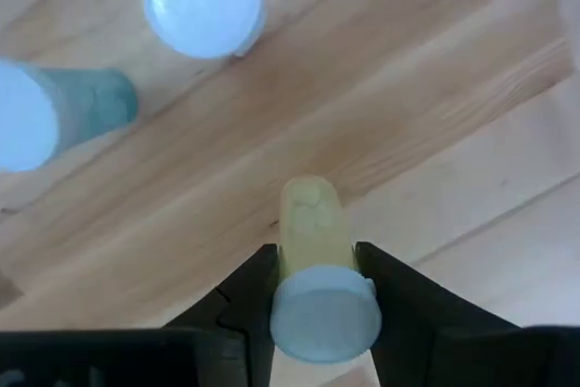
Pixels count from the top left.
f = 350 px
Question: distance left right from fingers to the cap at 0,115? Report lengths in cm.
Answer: Left 7.9 cm.

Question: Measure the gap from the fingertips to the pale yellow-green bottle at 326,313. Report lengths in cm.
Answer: 3.3 cm.

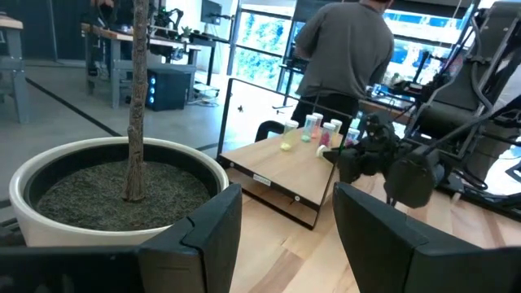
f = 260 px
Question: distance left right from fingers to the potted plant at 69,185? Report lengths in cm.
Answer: Left 14.3 cm.

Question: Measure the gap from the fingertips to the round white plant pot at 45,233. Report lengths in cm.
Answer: 12.2 cm.

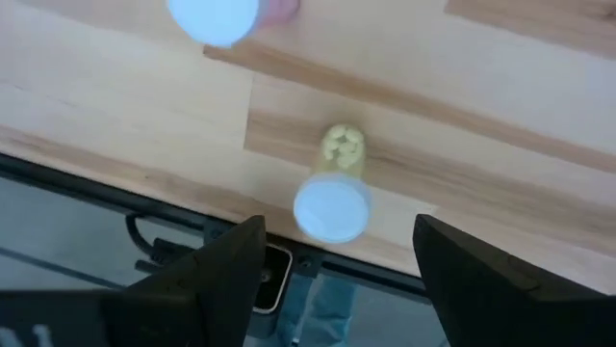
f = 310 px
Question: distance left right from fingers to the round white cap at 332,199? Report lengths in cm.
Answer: Left 0.3 cm.

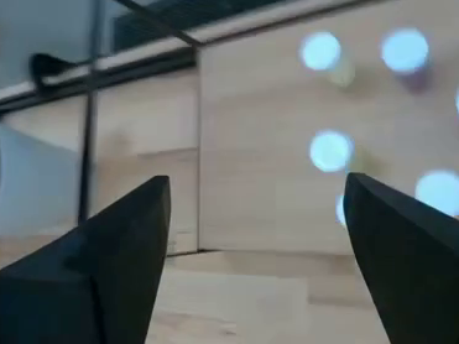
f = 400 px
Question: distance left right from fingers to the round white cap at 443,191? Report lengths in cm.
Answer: Right 11.0 cm.

